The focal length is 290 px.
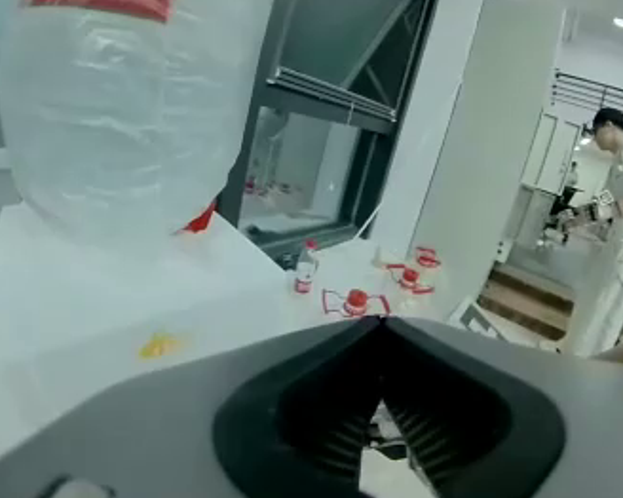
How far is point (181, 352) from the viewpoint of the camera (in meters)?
0.273

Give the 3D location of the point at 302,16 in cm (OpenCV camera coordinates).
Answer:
(-6.8, -79.5, 79.8)

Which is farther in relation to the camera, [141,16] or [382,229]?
[382,229]

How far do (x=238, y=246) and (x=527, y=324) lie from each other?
2.186 m

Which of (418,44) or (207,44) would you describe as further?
(418,44)

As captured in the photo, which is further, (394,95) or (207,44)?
(394,95)

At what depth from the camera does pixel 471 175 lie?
1.164 m

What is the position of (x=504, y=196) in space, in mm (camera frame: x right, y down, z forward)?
(867, -208, 1093)

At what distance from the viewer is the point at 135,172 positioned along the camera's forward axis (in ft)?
0.696

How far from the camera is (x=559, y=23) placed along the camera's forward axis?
67.8 cm

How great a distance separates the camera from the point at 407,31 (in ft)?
3.679

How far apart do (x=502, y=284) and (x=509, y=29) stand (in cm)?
193.5

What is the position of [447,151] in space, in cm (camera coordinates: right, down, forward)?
(64.8, -46.0, 121.2)

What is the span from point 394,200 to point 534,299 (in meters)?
1.581

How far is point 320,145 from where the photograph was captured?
54.49 inches

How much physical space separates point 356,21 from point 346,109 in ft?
1.368

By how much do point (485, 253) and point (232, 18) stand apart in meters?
1.393

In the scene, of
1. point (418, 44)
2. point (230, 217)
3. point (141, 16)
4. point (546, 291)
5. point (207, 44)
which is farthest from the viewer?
point (546, 291)

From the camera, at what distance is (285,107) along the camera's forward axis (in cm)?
85.4

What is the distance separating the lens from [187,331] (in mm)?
269

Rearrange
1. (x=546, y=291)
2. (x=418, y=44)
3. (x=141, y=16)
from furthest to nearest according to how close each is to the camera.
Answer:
(x=546, y=291) > (x=418, y=44) > (x=141, y=16)

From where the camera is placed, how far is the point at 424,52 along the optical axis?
44.77 inches

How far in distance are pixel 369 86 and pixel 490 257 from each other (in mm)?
1083
